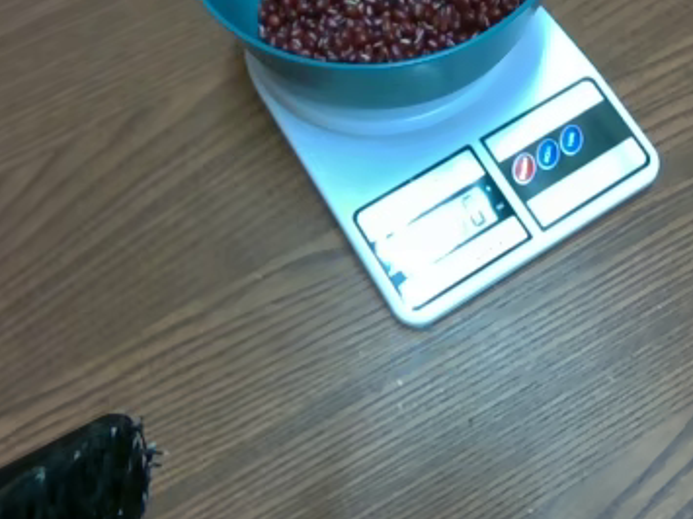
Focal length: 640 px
In the real scene, pixel 12,365 and pixel 196,14 are separated by 21.3cm, point to point.
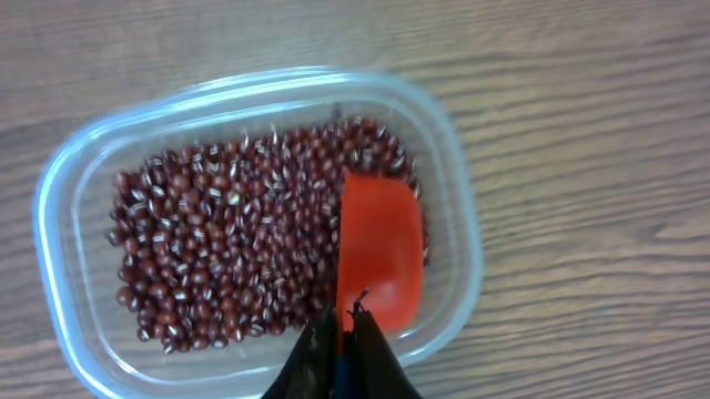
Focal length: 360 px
In the real scene, pixel 152,176 and pixel 291,276 are separated by 7.7cm, point to point.
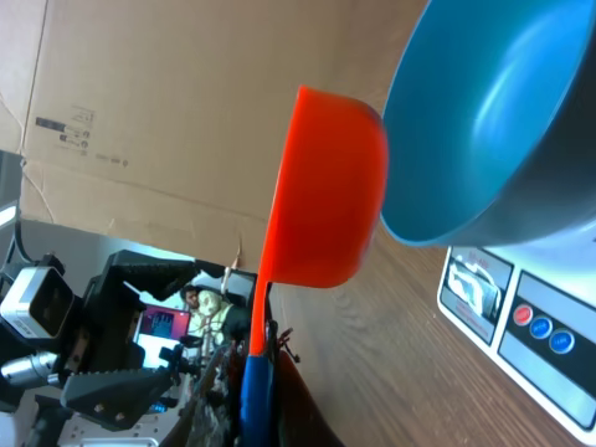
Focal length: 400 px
In the real scene, pixel 385,361 and pixel 24,210 are separated by 98.6cm, point to point.
